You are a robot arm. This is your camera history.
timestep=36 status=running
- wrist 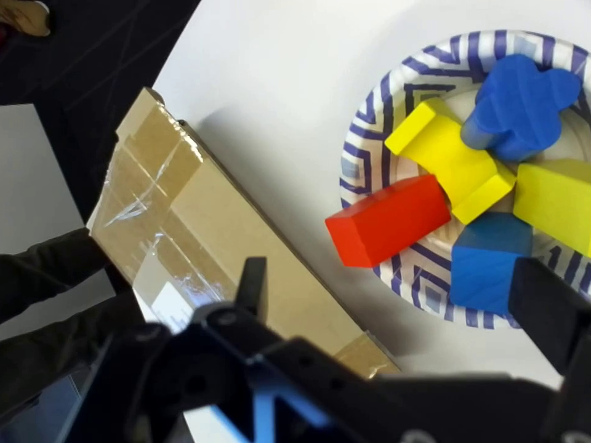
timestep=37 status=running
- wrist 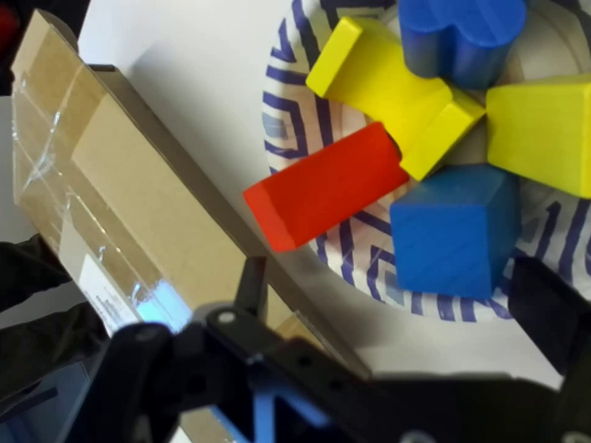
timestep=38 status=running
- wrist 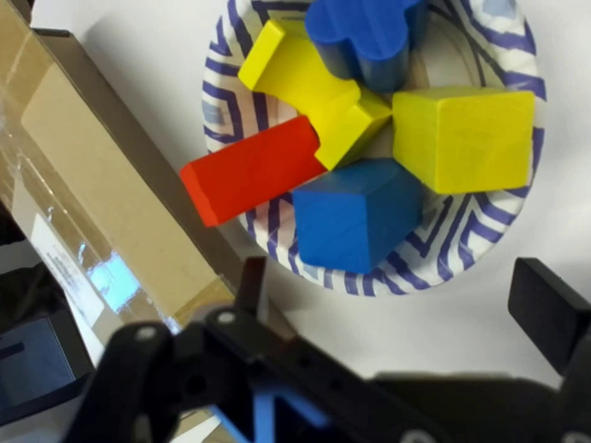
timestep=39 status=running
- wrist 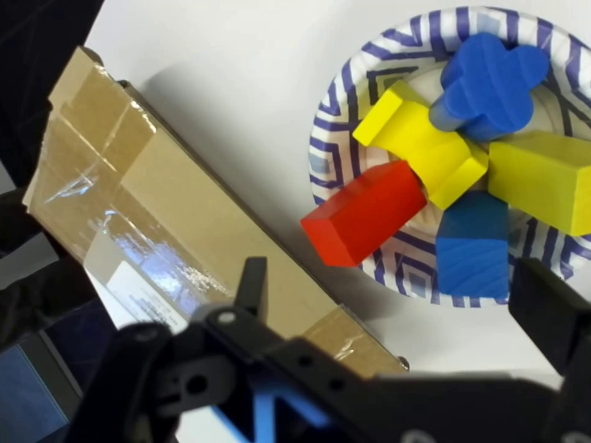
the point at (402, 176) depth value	23.3 cm
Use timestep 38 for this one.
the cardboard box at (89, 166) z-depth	23.7 cm
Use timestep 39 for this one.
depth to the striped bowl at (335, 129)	23.4 cm
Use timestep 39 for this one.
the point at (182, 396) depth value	11.2 cm
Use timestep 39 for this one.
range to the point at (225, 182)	31.7 cm
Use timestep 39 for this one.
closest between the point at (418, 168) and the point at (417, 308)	The point at (418, 168)
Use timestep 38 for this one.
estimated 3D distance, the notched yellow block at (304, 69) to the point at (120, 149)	10.2 cm
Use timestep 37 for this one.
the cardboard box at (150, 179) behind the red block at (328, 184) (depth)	4.7 cm
